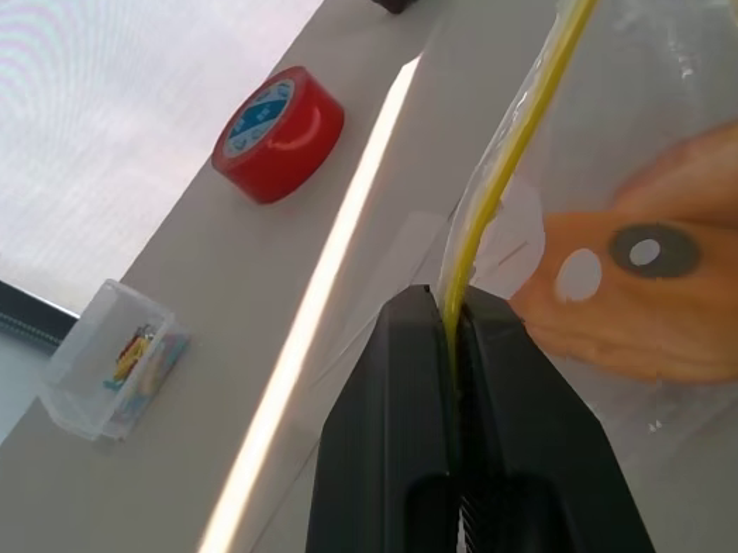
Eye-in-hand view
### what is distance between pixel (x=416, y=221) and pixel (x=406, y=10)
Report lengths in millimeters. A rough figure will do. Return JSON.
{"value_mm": 275}

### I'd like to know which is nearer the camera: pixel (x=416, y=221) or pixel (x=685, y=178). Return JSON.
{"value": "pixel (x=685, y=178)"}

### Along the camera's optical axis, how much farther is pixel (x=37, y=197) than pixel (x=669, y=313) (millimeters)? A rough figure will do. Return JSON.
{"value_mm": 568}

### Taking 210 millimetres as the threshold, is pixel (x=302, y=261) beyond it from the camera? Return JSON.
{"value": true}

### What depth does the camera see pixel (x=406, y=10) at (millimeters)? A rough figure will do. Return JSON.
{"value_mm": 498}

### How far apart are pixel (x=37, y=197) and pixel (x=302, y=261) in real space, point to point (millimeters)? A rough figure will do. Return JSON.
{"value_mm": 533}

